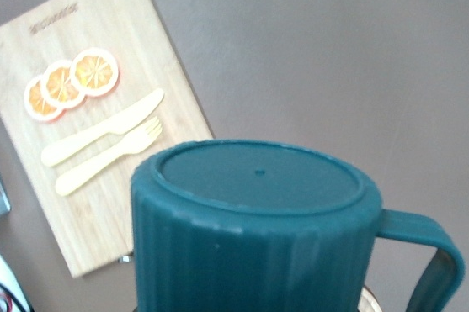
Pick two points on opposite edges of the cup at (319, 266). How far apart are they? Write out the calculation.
Actual size ≈ 10.6 cm
Edges: (135, 266), (462, 266)
Size in pixels = 462 − 135 = 327 px
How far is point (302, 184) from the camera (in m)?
0.096
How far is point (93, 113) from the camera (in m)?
0.404
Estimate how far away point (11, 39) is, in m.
0.411
